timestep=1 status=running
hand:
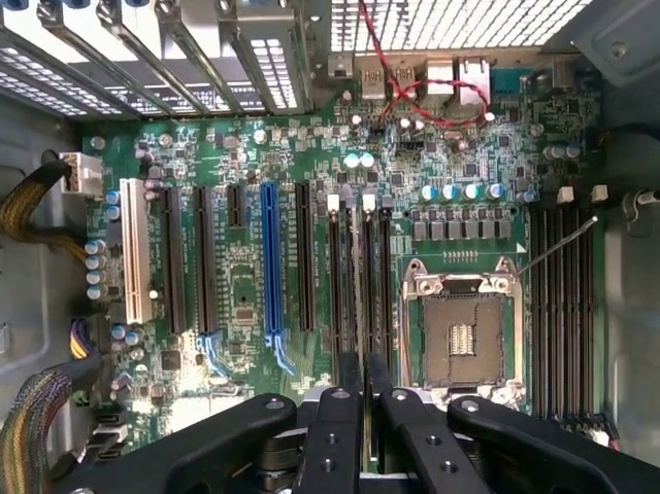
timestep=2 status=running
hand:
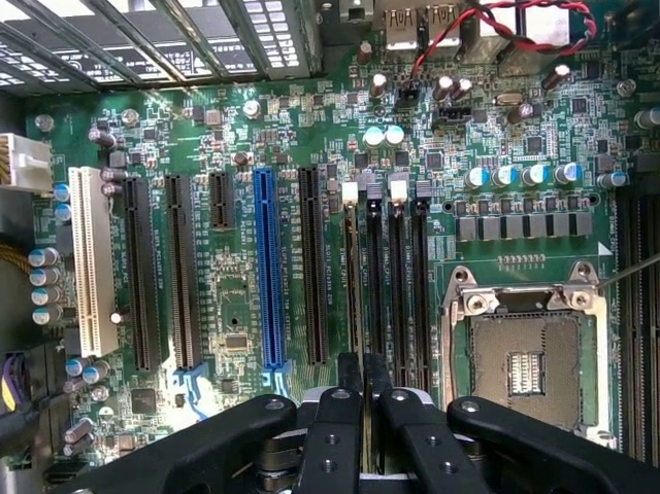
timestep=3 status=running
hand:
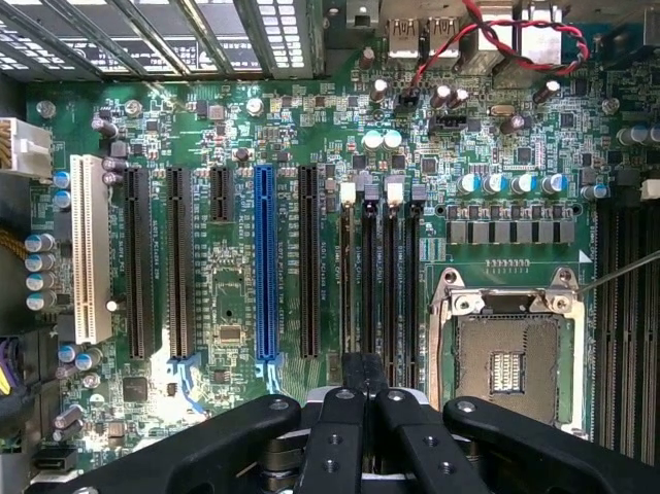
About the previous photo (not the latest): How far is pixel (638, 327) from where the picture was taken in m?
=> 0.187 m from the camera.
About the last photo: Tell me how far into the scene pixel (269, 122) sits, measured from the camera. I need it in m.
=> It's 0.196 m away.
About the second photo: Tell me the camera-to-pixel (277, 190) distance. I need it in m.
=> Maybe 0.192 m.
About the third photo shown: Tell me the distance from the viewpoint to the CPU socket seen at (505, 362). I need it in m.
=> About 0.198 m from the camera.
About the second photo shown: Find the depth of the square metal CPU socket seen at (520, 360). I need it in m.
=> The camera is 0.189 m from the square metal CPU socket seen at (520, 360).
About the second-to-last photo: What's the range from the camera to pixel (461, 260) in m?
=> About 0.190 m from the camera.
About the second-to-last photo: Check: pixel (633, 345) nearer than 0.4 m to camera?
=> Yep.
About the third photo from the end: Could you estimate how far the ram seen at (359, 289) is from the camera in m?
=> 0.252 m.
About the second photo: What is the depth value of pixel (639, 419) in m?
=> Looks like 0.189 m.
